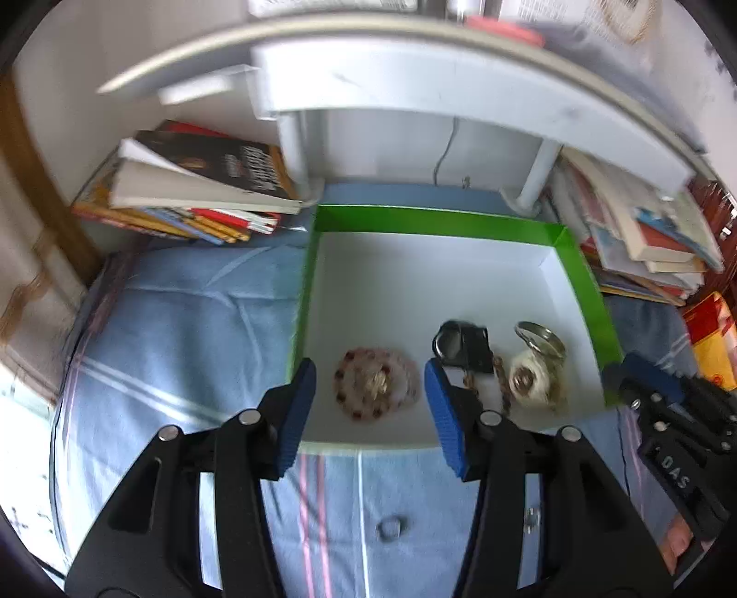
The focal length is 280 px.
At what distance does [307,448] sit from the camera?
0.473ft

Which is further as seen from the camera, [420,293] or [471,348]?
[420,293]

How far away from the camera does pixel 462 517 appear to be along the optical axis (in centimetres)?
17.0

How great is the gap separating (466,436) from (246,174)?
0.34m

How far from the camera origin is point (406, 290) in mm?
289

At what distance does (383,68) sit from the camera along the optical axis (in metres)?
0.07

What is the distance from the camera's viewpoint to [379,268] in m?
0.30

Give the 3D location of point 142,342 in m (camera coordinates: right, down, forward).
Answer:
(-0.255, 0.057, 0.240)

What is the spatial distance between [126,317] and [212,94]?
32.0 cm

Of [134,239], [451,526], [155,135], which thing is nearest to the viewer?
[451,526]

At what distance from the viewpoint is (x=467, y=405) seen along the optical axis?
0.276 feet

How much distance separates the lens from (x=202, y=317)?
0.861 feet

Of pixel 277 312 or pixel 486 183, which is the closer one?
pixel 277 312

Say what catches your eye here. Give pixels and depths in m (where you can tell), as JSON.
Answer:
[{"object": "pink-and-red beaded bracelet", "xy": [376, 384]}, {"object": "green-walled white cardboard box", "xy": [442, 221], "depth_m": 0.267}, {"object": "black watch", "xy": [463, 347], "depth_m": 0.191}, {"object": "white shelf", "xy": [415, 92], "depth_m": 0.080}, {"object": "small metal ring", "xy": [390, 528]}]

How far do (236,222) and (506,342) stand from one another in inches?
12.81

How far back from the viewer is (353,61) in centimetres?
7.0

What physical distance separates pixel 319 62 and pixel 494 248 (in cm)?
27.5

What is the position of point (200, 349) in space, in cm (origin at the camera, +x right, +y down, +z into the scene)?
(-16.7, 5.7, 24.2)
